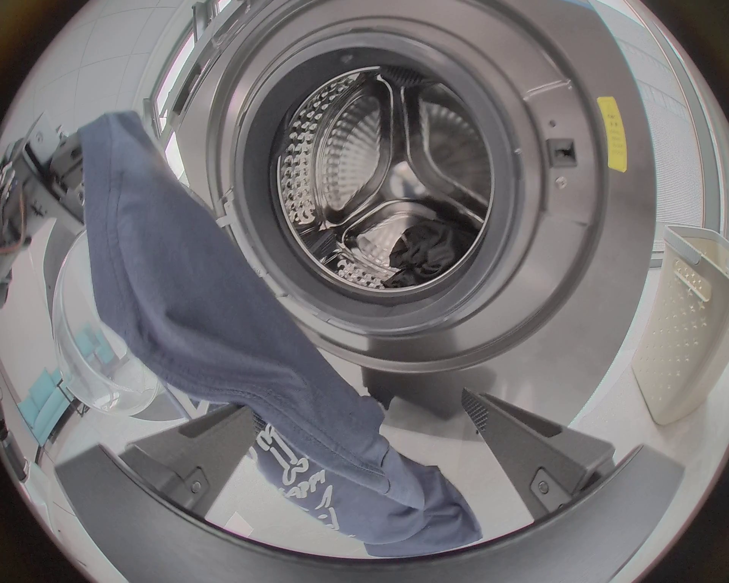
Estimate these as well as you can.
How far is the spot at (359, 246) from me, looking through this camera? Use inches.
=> approximately 21.3 in
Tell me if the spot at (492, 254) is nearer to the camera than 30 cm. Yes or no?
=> yes
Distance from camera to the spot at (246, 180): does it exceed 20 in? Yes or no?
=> no
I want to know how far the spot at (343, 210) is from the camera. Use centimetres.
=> approximately 50.4 cm
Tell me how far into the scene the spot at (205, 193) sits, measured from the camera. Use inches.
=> approximately 9.9 in
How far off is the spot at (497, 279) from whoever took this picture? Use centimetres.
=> approximately 14.8 cm
